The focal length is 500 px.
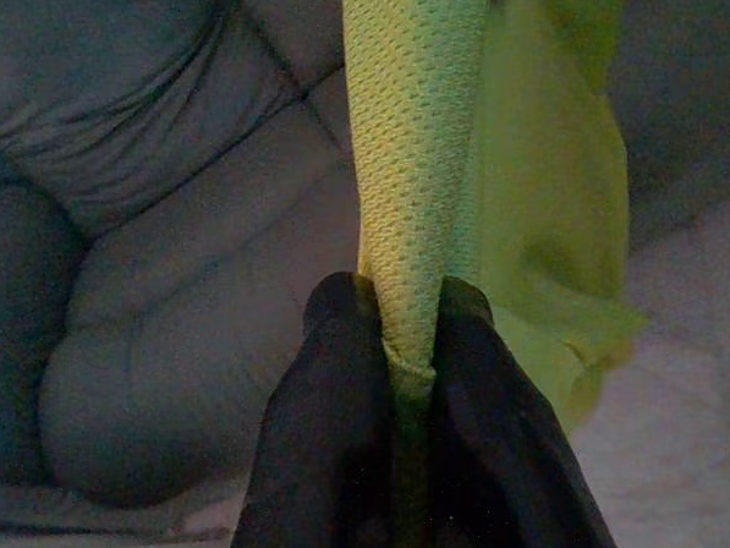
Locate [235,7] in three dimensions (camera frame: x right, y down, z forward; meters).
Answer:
(-0.240, -0.493, 0.902)

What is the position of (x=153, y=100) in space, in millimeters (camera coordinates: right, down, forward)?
(-375, -307, 864)

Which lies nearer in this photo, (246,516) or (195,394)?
(246,516)

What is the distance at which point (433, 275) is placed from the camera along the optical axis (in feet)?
0.214

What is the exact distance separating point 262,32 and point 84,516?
833mm

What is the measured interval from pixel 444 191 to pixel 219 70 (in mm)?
939

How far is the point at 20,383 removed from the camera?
64.4 centimetres

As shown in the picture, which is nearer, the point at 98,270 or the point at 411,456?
the point at 411,456

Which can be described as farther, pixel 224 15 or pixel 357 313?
pixel 224 15

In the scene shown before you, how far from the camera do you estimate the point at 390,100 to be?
0.066 meters

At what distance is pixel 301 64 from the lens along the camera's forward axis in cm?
91.6

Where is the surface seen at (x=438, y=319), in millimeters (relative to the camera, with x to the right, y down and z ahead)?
(10, 6, 69)

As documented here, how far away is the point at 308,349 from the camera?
65 mm

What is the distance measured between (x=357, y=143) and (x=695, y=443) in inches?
31.49

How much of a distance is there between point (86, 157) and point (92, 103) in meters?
0.095

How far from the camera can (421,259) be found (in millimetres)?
64

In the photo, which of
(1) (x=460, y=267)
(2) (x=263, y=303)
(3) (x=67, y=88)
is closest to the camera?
(1) (x=460, y=267)

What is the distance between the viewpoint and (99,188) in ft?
2.917

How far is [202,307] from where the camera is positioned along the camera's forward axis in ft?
2.026

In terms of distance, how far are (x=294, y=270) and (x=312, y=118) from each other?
359mm

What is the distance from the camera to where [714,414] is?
2.261ft

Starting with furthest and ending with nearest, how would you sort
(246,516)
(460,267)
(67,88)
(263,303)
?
(67,88) → (263,303) → (460,267) → (246,516)

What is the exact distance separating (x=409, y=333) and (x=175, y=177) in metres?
0.924
